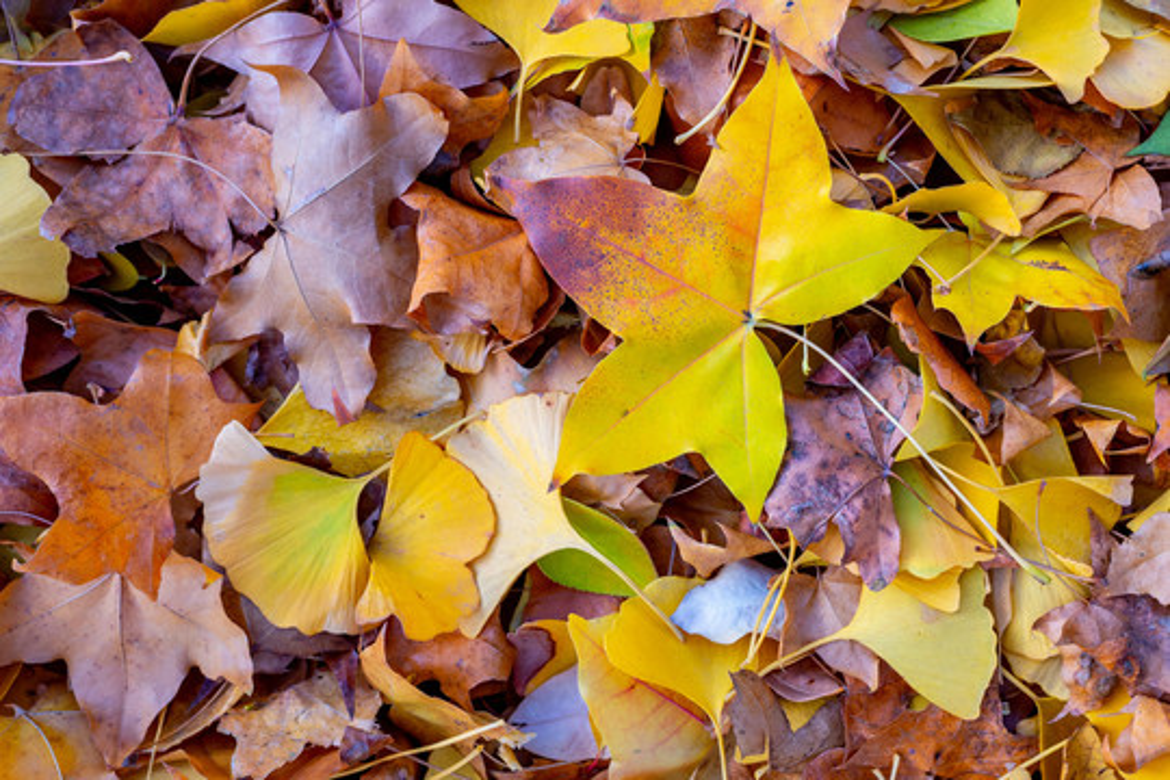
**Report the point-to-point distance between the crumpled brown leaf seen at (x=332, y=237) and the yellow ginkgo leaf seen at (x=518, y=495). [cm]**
7.4cm

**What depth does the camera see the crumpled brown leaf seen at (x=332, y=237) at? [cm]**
30.2cm

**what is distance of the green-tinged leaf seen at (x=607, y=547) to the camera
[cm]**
31.1cm

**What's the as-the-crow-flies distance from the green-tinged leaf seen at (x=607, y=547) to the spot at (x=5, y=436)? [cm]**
14.1cm

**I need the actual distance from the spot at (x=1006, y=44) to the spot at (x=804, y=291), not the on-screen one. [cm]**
7.3cm

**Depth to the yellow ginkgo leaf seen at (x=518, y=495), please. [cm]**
30.7cm

